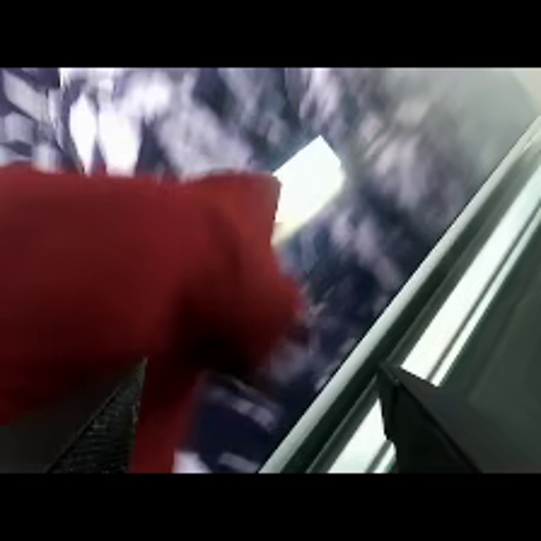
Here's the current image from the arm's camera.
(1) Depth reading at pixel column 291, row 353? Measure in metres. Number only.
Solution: 0.432
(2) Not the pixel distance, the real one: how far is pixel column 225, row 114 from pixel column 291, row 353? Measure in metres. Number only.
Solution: 0.191
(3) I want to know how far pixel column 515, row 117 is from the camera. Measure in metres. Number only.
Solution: 0.678
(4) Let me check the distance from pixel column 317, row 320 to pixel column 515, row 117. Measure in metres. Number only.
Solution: 0.408
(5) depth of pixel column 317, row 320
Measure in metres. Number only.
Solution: 0.452
